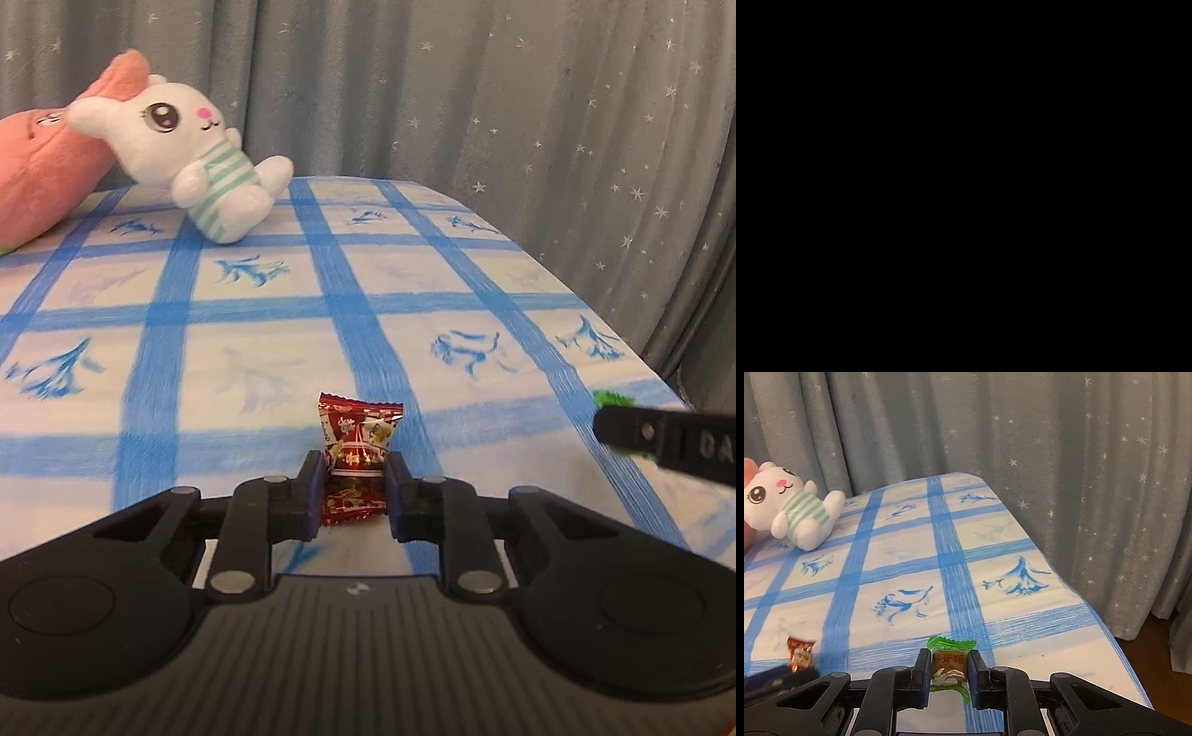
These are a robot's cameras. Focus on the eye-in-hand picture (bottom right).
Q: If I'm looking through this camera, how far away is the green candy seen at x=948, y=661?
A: 12.6 cm
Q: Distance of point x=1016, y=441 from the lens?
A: 61.4 cm
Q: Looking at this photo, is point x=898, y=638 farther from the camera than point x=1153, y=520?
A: no
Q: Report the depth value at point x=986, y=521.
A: 36.8 cm
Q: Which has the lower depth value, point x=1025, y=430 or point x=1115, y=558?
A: point x=1025, y=430
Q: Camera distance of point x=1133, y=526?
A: 79.9 cm
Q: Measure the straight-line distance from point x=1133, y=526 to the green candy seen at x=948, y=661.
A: 88.3 cm
